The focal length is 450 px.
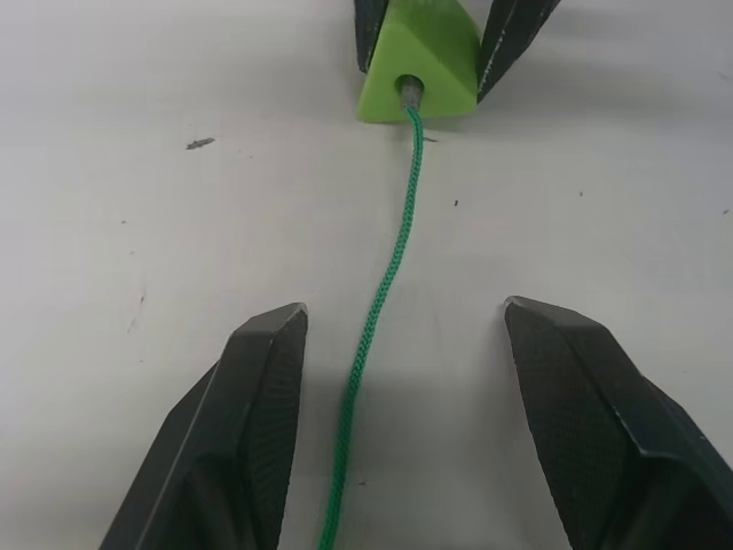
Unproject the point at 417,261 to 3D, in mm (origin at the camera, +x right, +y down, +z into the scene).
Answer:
(12, -3, 105)

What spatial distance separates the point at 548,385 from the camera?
0.252 ft

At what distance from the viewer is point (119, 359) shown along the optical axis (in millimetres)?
98

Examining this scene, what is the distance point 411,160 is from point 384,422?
0.212ft

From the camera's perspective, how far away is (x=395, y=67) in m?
0.104

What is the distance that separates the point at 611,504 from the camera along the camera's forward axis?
2.36 inches

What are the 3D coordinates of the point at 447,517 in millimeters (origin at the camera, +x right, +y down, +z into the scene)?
(15, 46, 85)

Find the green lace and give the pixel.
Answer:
(393, 262)

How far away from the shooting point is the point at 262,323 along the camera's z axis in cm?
7.9

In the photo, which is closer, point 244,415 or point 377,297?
point 244,415

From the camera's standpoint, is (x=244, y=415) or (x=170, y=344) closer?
(x=244, y=415)

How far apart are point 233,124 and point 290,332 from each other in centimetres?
7.1

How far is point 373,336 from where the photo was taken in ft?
0.324

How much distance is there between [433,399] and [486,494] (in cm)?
2.0

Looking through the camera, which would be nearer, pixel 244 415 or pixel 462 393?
pixel 244 415

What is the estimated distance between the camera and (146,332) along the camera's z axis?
0.328ft

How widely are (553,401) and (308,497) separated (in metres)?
0.049

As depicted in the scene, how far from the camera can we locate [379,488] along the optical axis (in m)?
0.087
